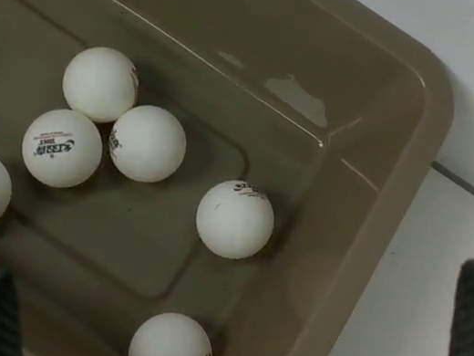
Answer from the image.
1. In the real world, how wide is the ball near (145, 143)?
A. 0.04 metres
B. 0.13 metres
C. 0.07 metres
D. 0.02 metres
A
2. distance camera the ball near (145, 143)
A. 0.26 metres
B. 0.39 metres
B
